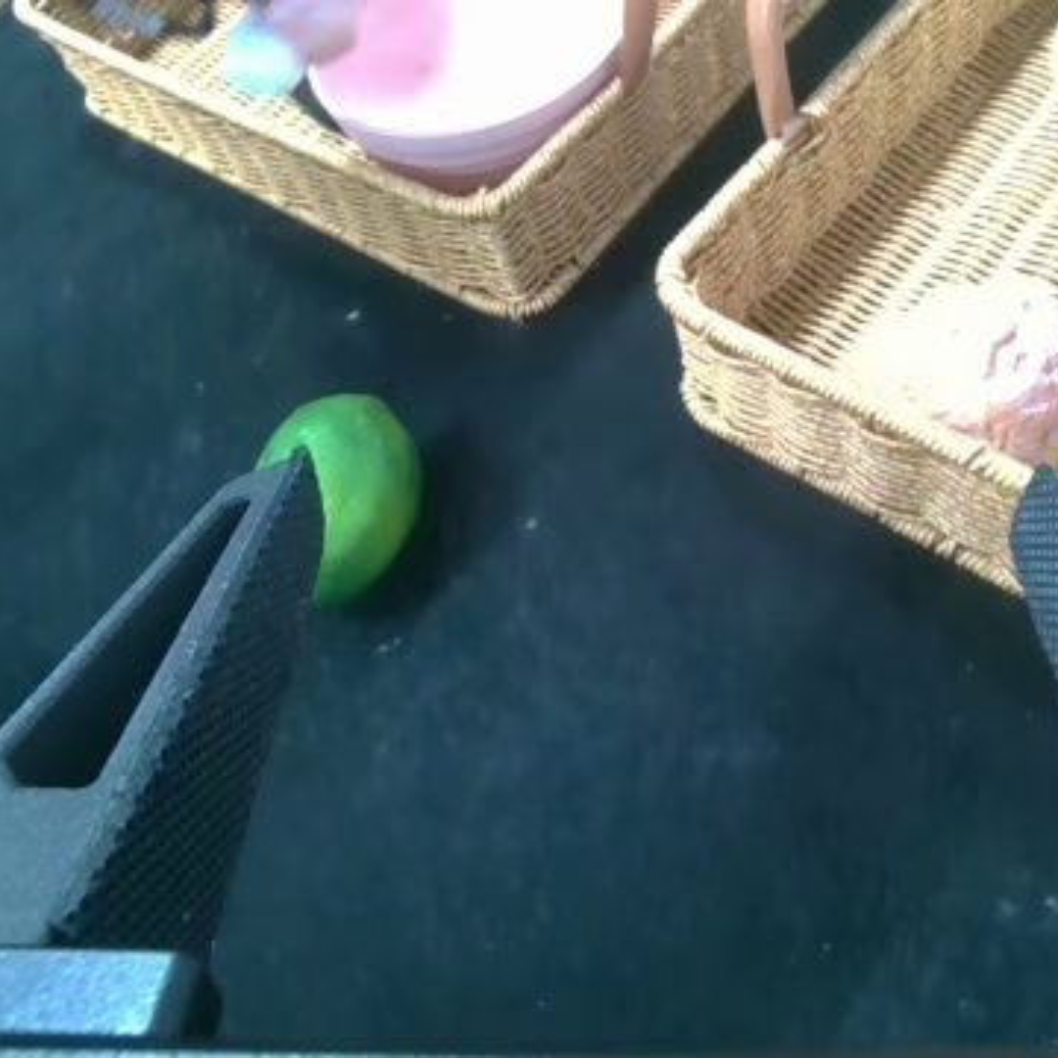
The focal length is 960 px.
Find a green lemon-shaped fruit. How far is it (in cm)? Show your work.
Position in the image: (357, 442)
Endpoints: (315, 400), (384, 572)
Size in the image = √((384 - 315)² + (572 - 400)²) = 185 px
Actual size ≈ 6.9 cm
Distance from the camera = focal length · actual size / size in the image = 960 · 6.9 / 185 = 35.8 cm
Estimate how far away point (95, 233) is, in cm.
54.2
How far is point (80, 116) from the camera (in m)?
0.609
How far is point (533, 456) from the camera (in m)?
0.396
